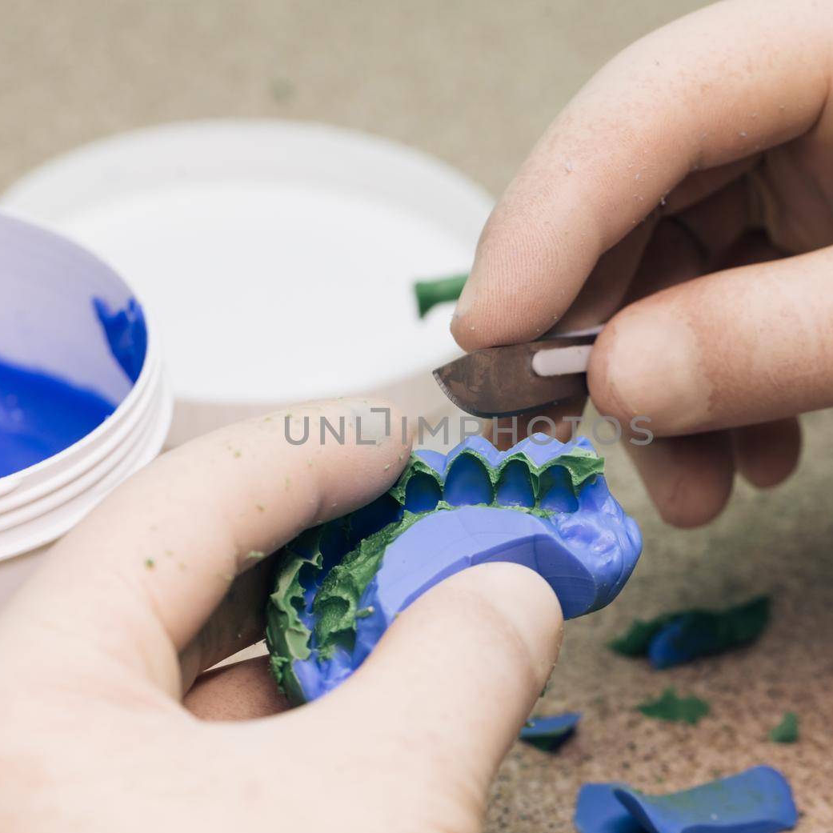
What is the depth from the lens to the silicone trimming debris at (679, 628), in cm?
50.9
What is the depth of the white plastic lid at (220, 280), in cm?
58.7
